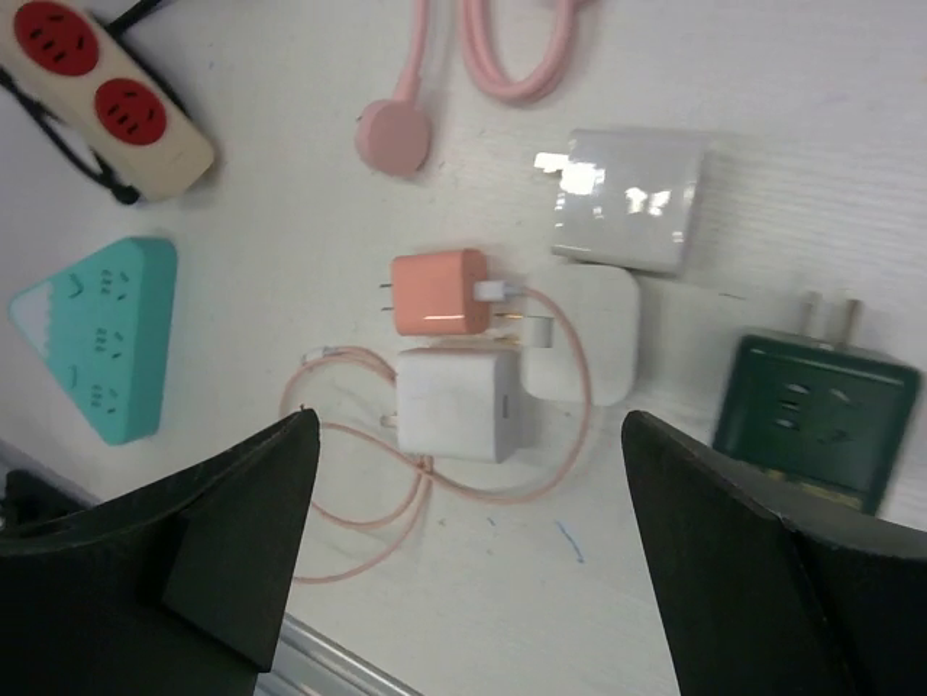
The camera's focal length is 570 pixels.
**Question:** If this photo were printed on clear film and viewed from the back, would the white plug adapter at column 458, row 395 be on the left or right of the teal power strip?
**Answer:** left

**Question:** If the camera panned right, would the teal power strip's distance from the centre of the view grow?
**Answer:** yes

**Question:** After mirroring the image left-to-right, which would appear higher, the white plug adapter or the orange charger cube at column 432, row 283?
**Answer:** the orange charger cube

